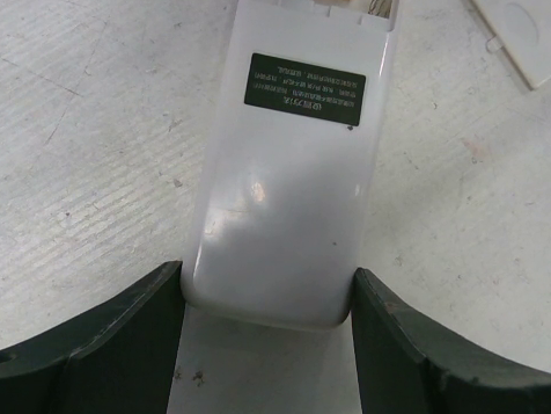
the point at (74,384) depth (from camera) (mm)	71
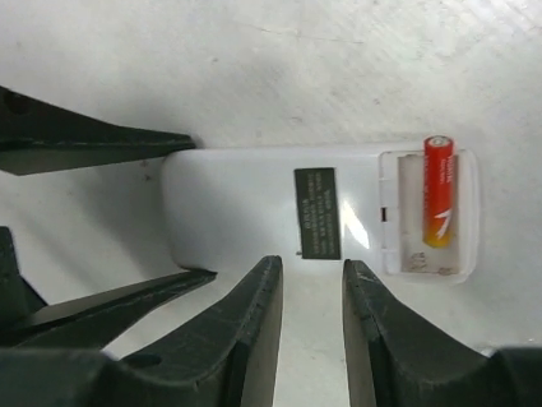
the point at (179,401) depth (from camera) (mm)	46
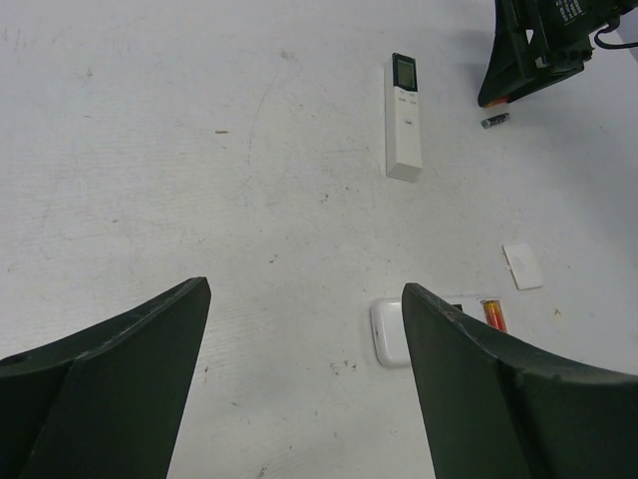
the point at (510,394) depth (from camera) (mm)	65
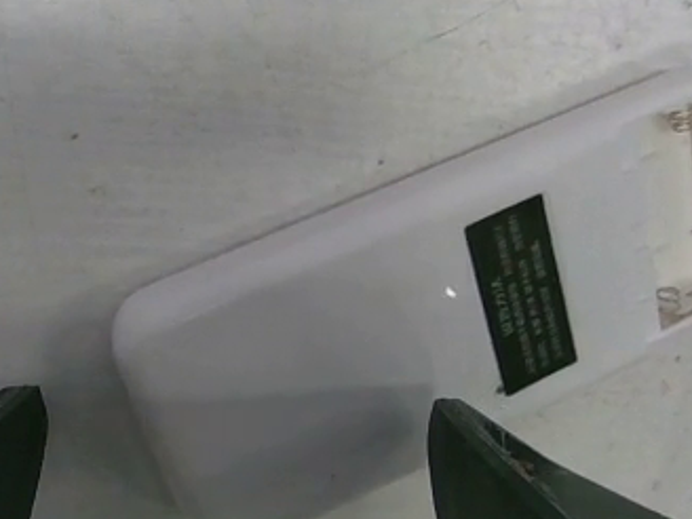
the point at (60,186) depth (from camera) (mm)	139
